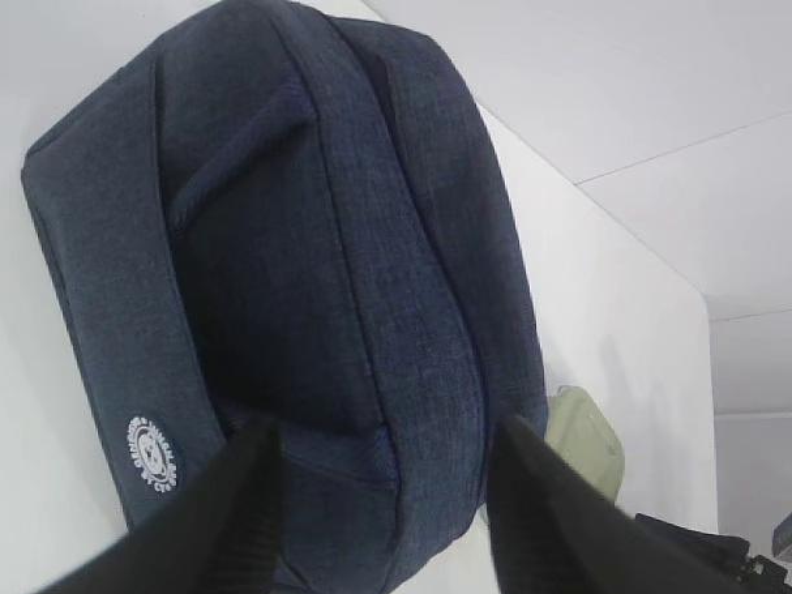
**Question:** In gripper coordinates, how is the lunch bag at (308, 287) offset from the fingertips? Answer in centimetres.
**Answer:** Relative to the gripper's fingertips, the lunch bag at (308, 287) is positioned 2 cm to the left, 0 cm up and 9 cm forward.

